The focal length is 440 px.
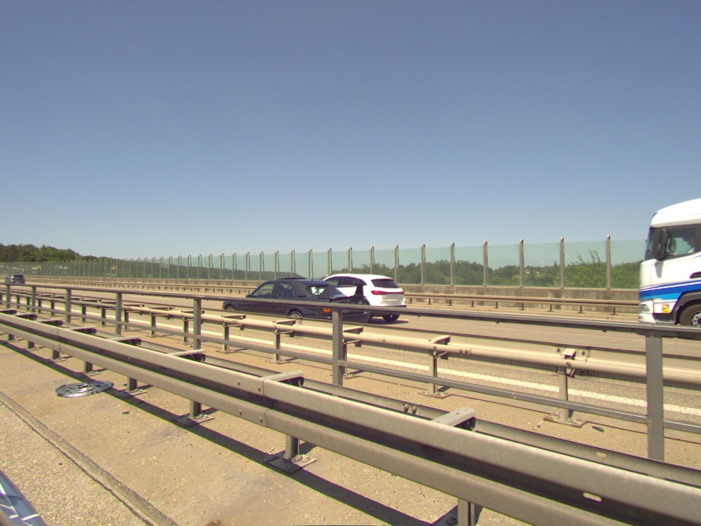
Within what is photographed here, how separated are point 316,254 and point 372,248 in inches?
209

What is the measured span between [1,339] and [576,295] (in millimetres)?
22092

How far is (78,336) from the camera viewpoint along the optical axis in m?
9.00

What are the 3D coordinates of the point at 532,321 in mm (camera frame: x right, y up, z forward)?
(3072, -959, 7465)

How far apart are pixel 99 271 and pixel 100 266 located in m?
0.76

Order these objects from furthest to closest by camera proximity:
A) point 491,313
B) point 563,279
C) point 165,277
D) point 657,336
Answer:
point 165,277, point 563,279, point 657,336, point 491,313

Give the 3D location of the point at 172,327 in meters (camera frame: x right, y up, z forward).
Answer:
(-4.86, -1.72, 11.84)

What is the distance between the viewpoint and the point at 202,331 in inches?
434

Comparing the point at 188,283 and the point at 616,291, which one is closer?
the point at 616,291

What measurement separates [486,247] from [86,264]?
6198cm

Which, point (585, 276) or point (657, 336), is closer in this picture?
point (657, 336)

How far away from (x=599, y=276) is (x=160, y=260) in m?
42.8

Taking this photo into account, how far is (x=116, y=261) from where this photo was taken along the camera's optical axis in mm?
56780

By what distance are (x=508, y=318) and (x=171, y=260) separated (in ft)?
153

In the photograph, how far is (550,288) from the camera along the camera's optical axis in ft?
73.0

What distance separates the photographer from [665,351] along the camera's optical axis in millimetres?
9076

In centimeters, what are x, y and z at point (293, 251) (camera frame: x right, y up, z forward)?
(-458, 87, 3499)

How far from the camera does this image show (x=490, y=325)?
7.29 m

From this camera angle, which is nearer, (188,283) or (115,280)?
(188,283)

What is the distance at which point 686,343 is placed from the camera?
1045cm

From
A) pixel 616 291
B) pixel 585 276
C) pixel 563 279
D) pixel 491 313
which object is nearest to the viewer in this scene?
pixel 491 313

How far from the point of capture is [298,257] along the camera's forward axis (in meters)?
34.3

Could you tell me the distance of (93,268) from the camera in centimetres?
6186
